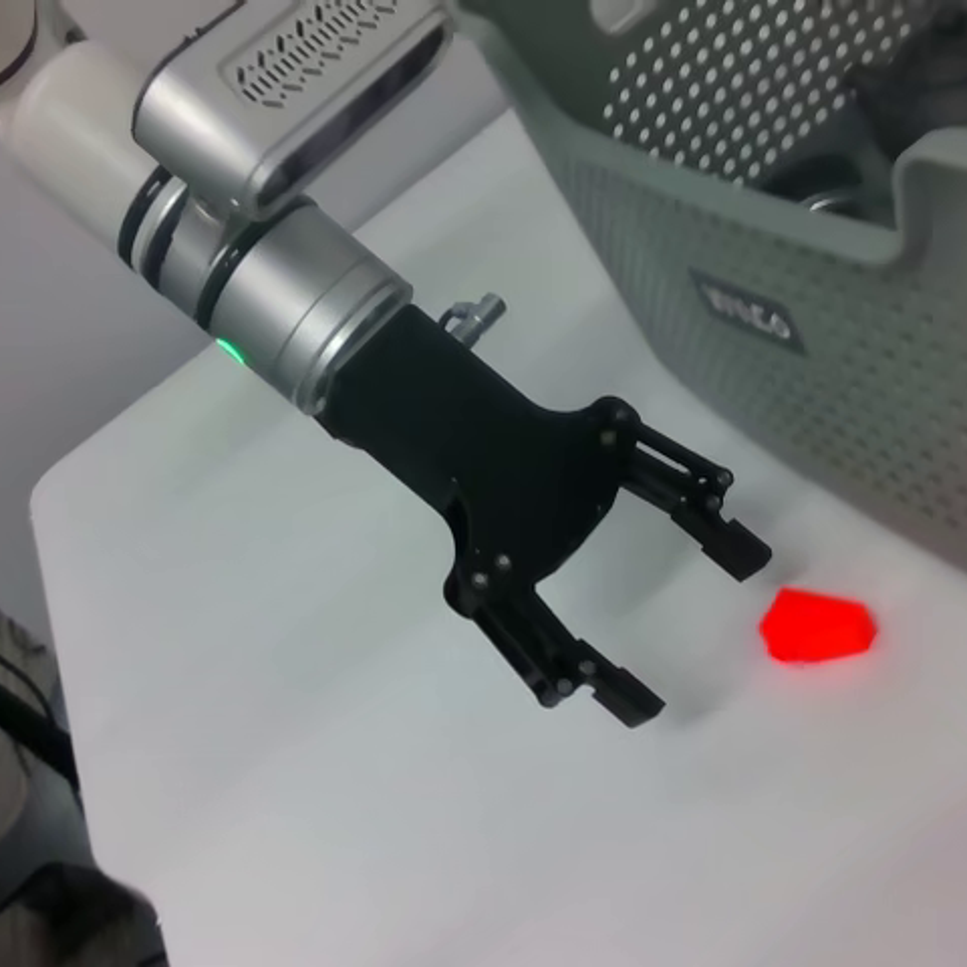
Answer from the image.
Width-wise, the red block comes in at 24 mm.
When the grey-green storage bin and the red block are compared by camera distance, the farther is the red block.
